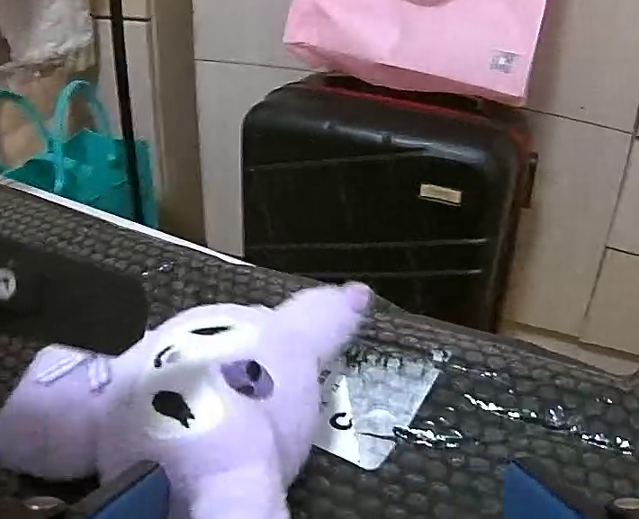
Depth reading at the surface at x=606, y=469? A rough figure will do. Spell it out.
nineteen centimetres
Which one's further back, the surface at x=264, y=442 or the surface at x=451, y=100?
the surface at x=451, y=100
How far into the scene is the surface at x=552, y=424, counting from the camera? A rough figure will do. Spell it out.
twenty centimetres
please estimate depth for the surface at x=238, y=389
A rough figure will do. Spell it out.
seventeen centimetres
Tell me the distance from the viewpoint to the surface at x=520, y=249. A rough figure will do. Spell it out.
one hundred two centimetres
How far do you reckon the surface at x=264, y=442 is from the surface at x=520, y=249? A rough figure will do. Spell it out.
ninety-three centimetres
